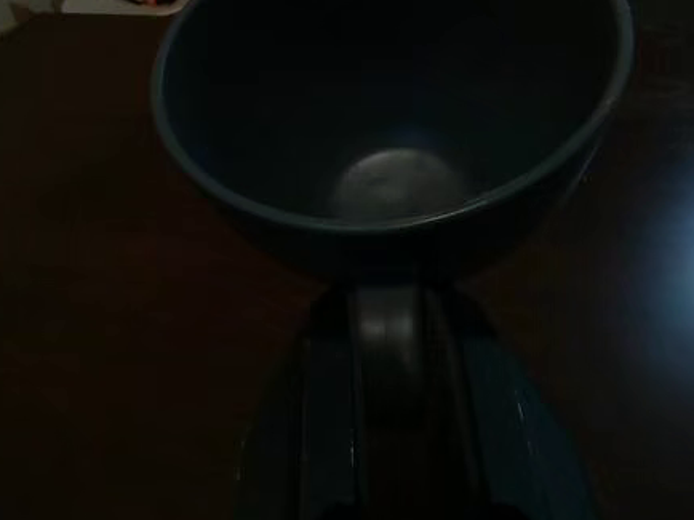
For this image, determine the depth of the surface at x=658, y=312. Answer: Looks like 271 mm.
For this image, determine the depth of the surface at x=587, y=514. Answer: Looks like 73 mm.
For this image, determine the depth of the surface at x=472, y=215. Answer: Looks like 86 mm.
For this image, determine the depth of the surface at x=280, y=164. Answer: Looks like 153 mm.
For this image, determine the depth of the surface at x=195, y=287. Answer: Looks like 291 mm.
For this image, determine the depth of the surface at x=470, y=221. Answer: Looks like 87 mm.
